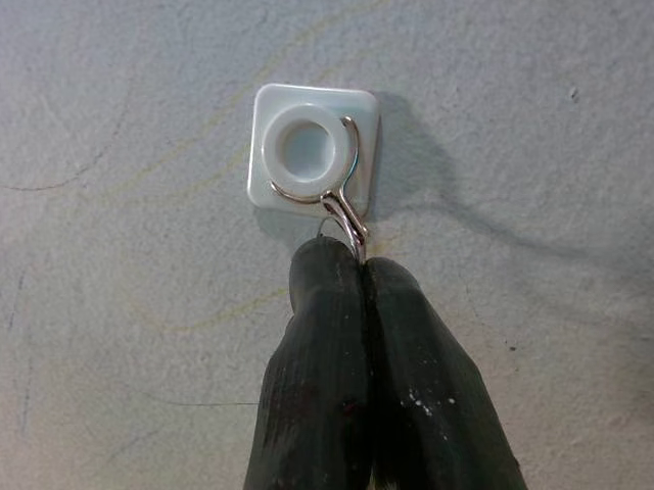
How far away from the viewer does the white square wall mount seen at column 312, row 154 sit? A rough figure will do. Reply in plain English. Around 5 inches.
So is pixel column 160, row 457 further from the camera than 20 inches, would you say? no
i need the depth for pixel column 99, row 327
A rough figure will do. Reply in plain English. Its depth is about 7 inches.
